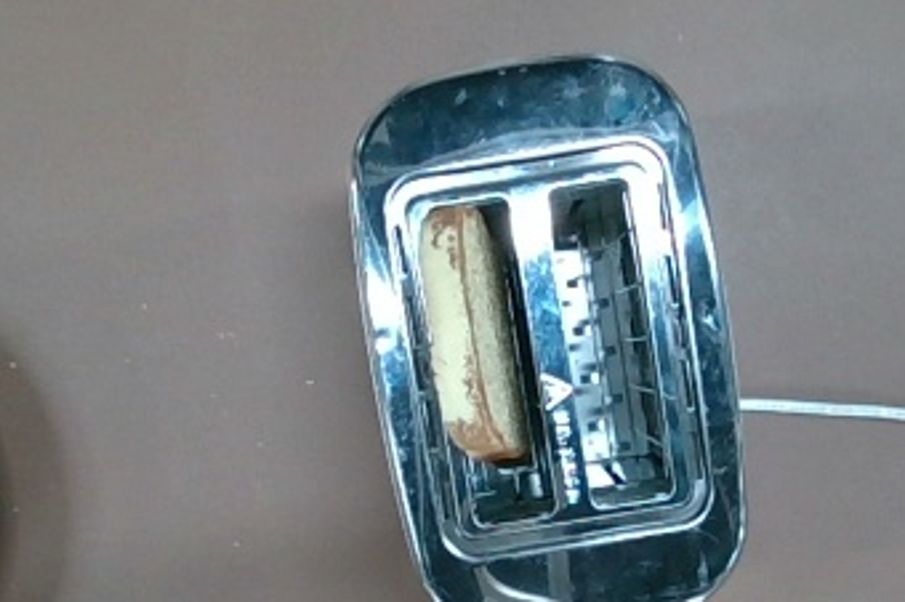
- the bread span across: 4 centimeters.
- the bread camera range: 44 centimeters.
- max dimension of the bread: 11 centimeters.
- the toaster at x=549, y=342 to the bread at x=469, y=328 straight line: 3 centimeters.
